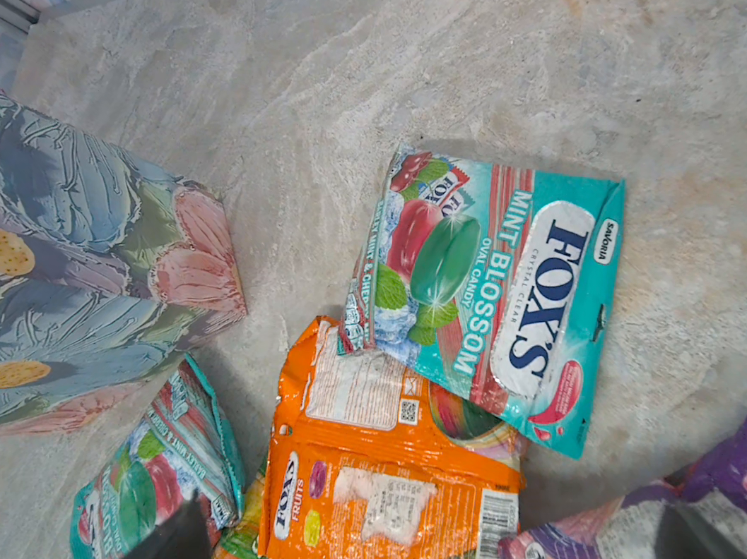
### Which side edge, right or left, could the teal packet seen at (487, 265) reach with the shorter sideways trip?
right

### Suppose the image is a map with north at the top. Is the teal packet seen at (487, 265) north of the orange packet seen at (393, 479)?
yes

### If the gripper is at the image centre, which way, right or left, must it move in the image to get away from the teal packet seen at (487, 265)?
left

